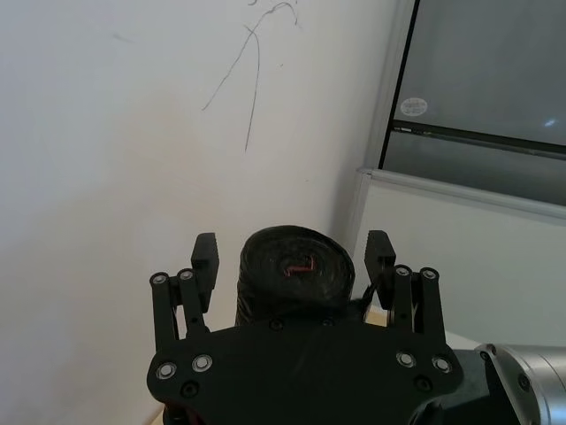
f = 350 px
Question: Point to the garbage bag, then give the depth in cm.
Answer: (296, 275), 15.4 cm

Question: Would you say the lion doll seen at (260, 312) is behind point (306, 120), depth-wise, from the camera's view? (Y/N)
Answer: I can't tell, because I don't see any lion doll.

